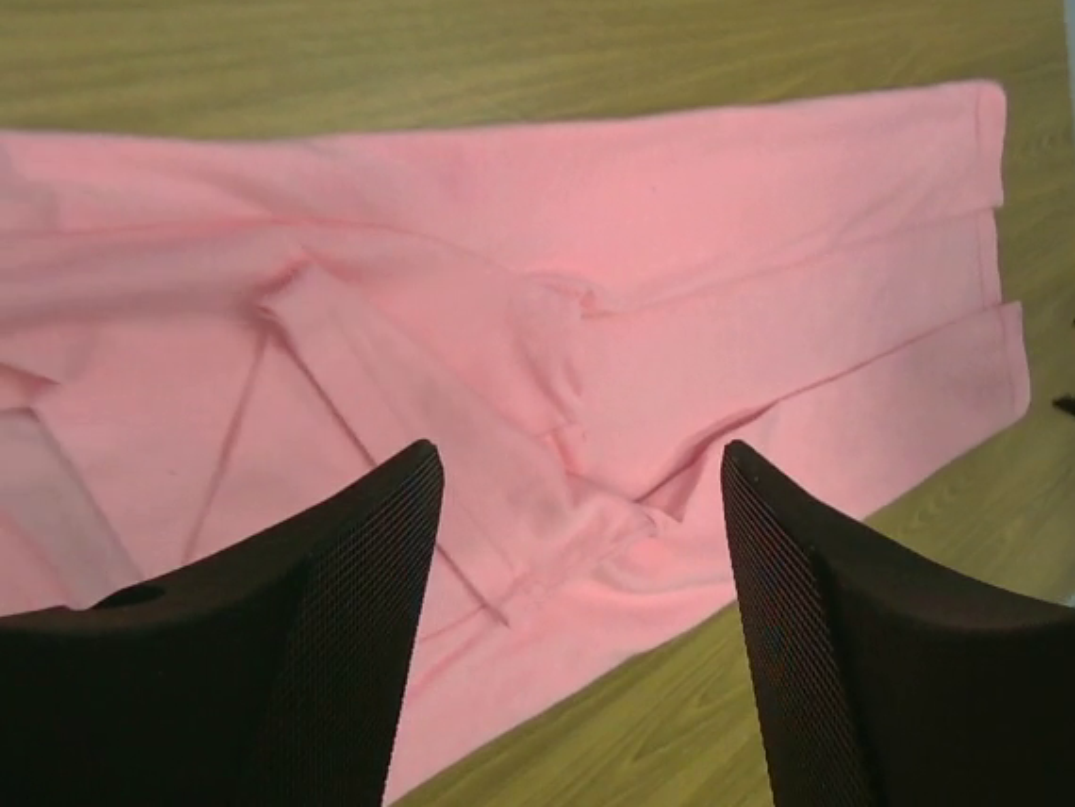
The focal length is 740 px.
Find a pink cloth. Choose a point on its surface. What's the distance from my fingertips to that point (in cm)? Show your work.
Where the fingertips would meet: pixel (580, 445), depth ≈ 14.9 cm
Pink cloth: pixel (579, 306), depth ≈ 31.9 cm
Ahead = object depth - fingertip depth = 31.9 - 14.9 = 17.0 cm
Right of the fingertips ≈ -0.7 cm
Down from the fingertips ≈ -4.2 cm
Total distance = √(ahead² + right² + down²) = √(17.0² + (-0.7)² + (-4.2)²) = 17.5 cm
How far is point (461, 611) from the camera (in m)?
0.120
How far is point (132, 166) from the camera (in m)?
0.225
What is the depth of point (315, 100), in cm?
25.9
